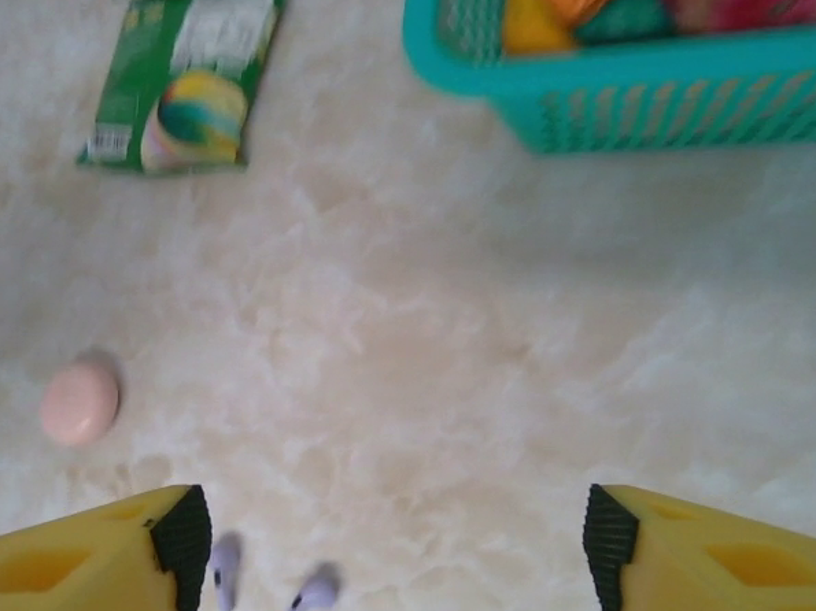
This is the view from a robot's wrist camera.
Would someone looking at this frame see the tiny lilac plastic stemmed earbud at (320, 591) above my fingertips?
no
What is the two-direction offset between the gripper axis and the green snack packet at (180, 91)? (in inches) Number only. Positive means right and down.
-5.4, -1.9
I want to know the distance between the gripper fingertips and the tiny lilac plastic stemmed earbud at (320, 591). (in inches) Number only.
7.3
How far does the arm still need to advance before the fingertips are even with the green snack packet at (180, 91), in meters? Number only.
0.303
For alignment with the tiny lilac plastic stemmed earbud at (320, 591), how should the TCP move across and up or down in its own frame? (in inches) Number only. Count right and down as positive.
-1.4, 6.0
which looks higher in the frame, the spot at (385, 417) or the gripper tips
the spot at (385, 417)
